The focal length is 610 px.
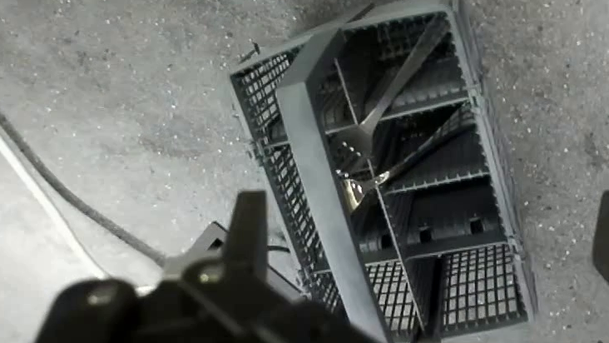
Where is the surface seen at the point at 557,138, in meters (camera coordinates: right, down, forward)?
(0.197, -0.026, 0.472)

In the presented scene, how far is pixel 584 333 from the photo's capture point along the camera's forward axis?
1.746 ft

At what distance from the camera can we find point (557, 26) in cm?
43.9

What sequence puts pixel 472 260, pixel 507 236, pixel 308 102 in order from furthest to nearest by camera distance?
1. pixel 472 260
2. pixel 507 236
3. pixel 308 102

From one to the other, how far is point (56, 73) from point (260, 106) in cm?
26.0

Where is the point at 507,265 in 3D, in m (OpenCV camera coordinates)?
(0.158, 0.072, 0.475)

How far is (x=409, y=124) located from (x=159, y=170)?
0.252m

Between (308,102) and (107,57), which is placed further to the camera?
(107,57)

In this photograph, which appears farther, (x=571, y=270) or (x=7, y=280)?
(x=7, y=280)

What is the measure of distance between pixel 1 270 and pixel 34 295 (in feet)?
0.154

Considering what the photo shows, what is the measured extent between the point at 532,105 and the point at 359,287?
0.241m

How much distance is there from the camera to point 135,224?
0.613 meters

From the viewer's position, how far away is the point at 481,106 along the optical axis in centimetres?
35.6

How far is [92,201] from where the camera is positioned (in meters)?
0.617

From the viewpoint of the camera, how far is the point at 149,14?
1.725 ft

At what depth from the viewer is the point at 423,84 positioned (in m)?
0.396

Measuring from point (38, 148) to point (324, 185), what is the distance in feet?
1.370

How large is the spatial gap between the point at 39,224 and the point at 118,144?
0.147 meters

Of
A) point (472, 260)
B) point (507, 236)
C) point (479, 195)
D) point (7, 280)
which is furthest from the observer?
point (7, 280)

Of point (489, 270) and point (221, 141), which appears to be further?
point (221, 141)

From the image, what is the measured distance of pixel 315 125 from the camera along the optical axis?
291 millimetres

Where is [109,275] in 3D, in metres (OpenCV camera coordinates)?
(-0.205, 0.108, 0.651)

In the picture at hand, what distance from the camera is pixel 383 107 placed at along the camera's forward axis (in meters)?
0.388
